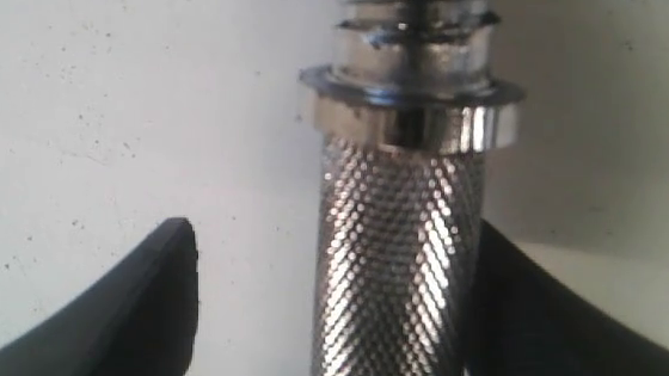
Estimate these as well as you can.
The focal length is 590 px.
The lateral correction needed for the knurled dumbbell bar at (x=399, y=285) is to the right.
